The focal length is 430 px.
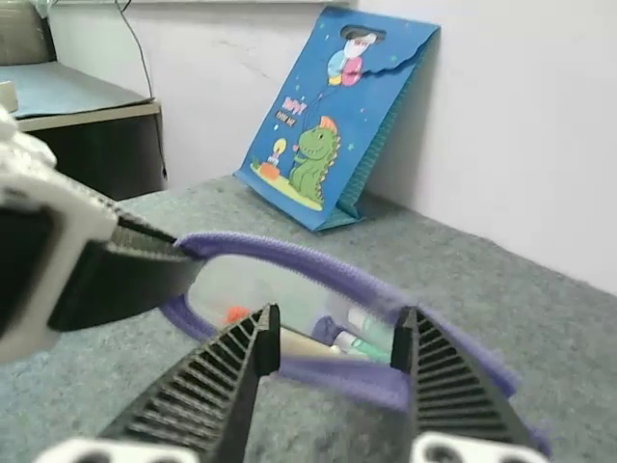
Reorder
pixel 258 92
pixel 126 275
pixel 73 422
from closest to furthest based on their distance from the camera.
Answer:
pixel 126 275
pixel 73 422
pixel 258 92

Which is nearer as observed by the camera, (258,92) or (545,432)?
(545,432)

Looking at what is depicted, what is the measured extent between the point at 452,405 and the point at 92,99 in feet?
3.961

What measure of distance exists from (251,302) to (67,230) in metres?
0.298

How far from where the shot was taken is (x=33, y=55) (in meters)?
1.523

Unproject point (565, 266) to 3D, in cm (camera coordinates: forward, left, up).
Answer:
(44.9, -25.4, -3.6)

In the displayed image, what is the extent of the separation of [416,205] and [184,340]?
34.8cm

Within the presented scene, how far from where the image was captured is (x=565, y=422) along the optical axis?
294 mm

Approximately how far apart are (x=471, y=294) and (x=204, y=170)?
71.3 cm

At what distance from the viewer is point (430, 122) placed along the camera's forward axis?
52.3cm

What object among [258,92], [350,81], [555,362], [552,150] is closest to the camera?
[555,362]

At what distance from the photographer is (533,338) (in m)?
0.366

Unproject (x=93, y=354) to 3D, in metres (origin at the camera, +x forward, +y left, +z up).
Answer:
(0.337, 0.173, -0.094)

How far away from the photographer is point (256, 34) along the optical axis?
27.35 inches

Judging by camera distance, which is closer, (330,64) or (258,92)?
(330,64)

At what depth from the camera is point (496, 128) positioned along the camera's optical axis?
463 mm

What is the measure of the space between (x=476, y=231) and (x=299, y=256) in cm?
42.1

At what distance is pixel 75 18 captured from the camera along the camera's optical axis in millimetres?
1327

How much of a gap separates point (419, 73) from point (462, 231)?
0.194 m

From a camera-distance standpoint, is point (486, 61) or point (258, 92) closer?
point (486, 61)

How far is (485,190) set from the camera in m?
0.493

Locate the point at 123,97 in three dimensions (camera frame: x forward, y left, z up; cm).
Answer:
(110.1, 48.9, 33.8)

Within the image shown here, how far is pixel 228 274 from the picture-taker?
17.09 inches
